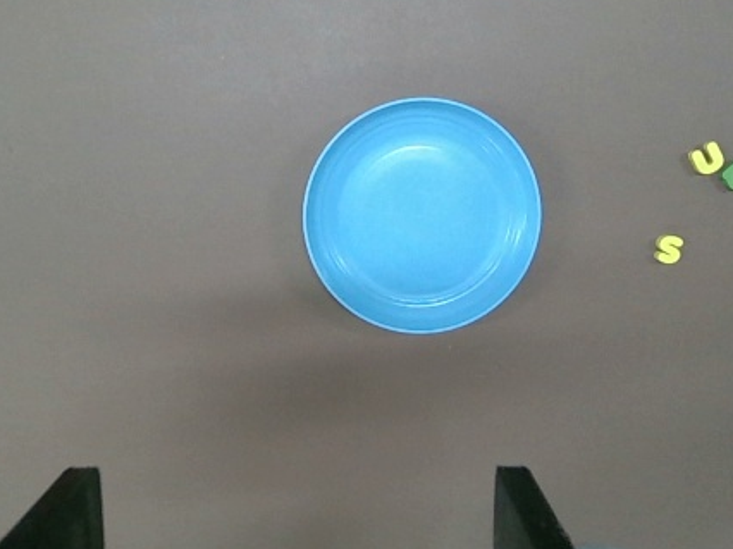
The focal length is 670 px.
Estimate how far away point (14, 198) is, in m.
0.577
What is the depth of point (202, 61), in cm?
55.9
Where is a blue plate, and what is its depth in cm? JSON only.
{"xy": [424, 191], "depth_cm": 56.9}
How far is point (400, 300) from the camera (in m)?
0.575
